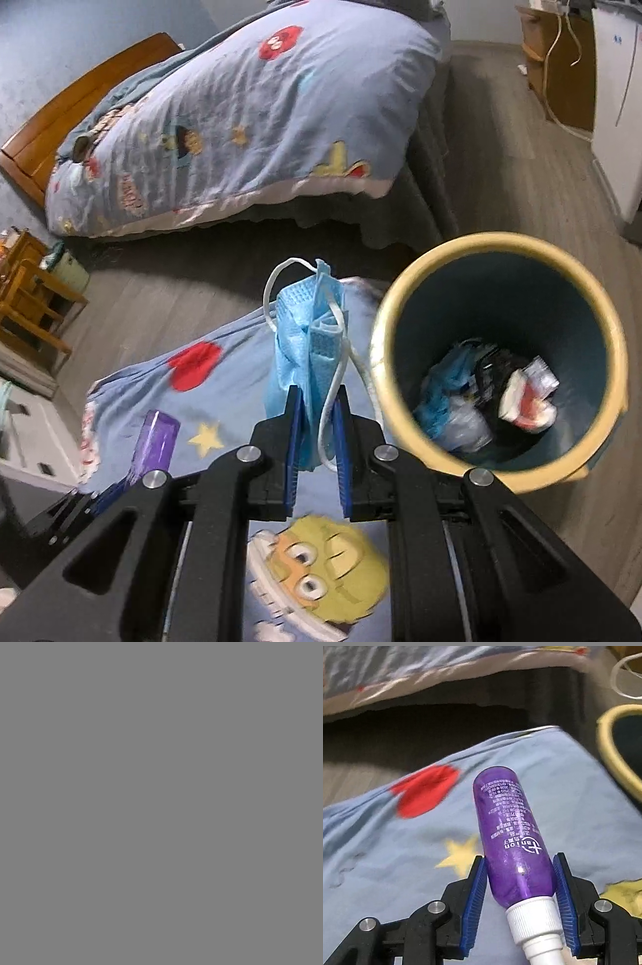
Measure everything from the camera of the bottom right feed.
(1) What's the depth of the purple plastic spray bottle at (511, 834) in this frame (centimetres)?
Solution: Around 10.8 centimetres.
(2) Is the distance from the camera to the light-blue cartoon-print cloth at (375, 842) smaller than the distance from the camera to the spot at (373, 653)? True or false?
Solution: True.
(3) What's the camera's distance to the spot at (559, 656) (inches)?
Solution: Around 12.0 inches.
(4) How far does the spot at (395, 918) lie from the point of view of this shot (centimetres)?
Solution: Around 20.9 centimetres.
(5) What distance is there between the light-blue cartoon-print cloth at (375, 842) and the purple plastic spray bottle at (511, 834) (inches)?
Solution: Around 8.2 inches.
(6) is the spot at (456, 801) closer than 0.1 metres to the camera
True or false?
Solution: False.
